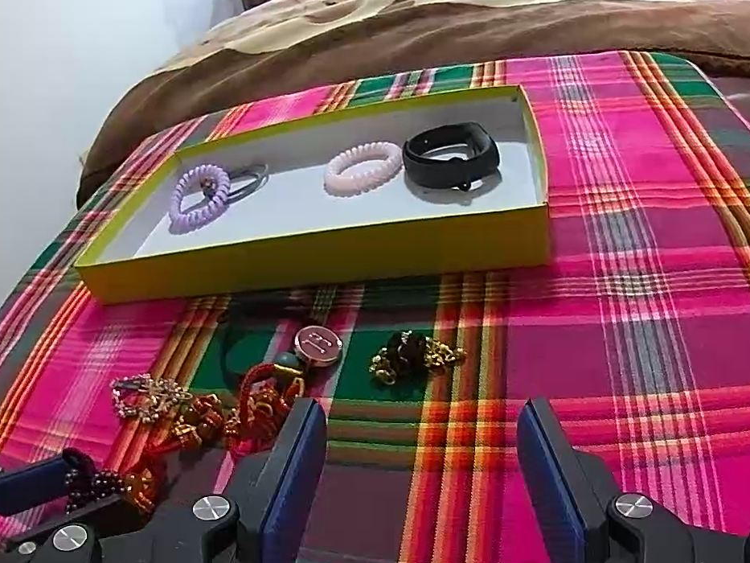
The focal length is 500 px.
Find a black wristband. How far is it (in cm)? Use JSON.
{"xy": [428, 170], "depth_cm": 27.5}
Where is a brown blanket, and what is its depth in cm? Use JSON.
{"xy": [727, 11], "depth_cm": 65.6}
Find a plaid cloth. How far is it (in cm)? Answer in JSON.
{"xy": [700, 330], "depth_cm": 17.6}
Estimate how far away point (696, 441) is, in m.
0.143
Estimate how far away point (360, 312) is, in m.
0.225
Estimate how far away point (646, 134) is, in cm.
29.2
